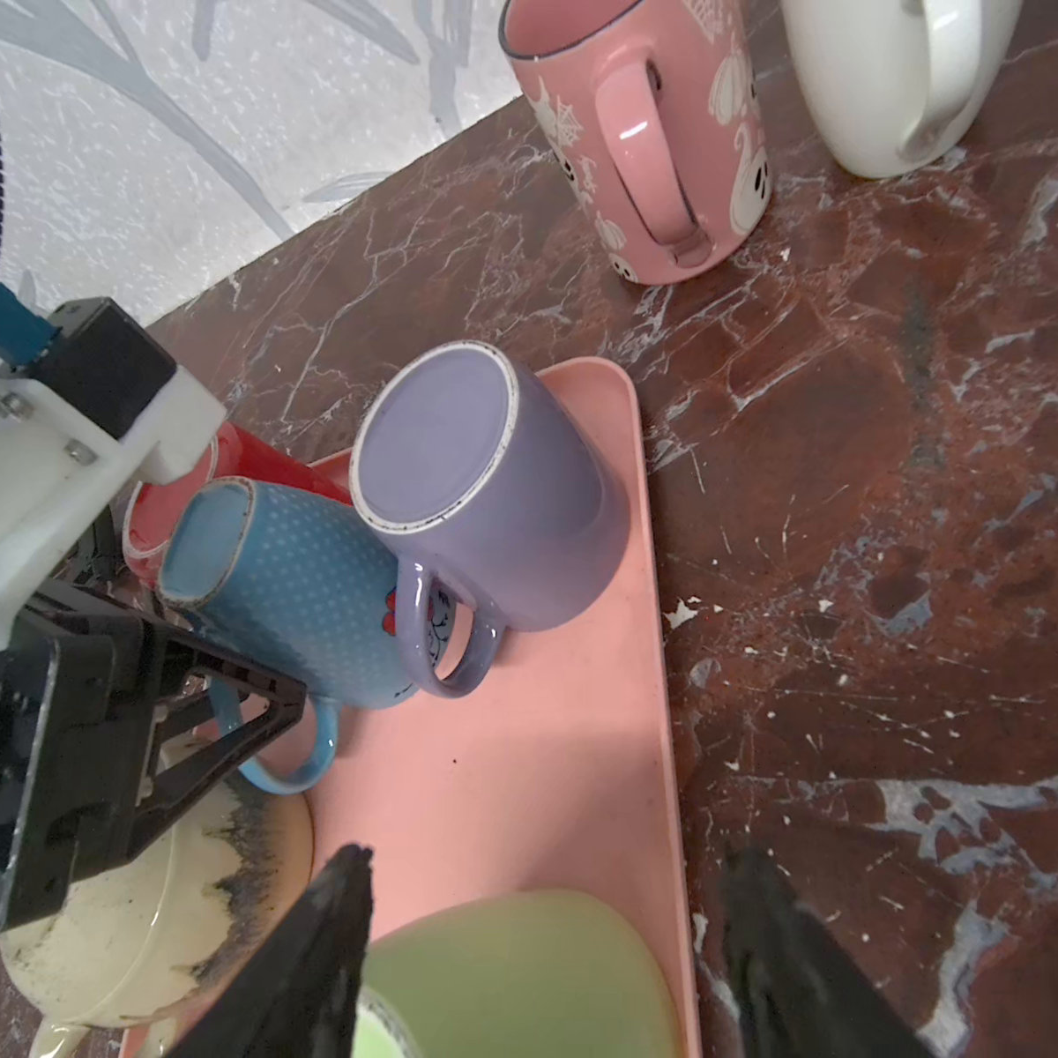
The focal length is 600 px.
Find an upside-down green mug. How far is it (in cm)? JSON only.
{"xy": [518, 972], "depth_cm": 14.4}
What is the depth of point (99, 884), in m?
0.21
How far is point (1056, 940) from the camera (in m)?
0.15
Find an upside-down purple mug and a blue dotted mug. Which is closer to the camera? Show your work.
Upside-down purple mug: pixel (483, 487), depth ≈ 18.8 cm
Blue dotted mug: pixel (302, 597), depth ≈ 22.5 cm
Comparison: 18.8 < 22.5
Closer to the camera: upside-down purple mug
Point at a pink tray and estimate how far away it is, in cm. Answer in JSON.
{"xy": [518, 733], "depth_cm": 24.6}
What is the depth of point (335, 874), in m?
0.08
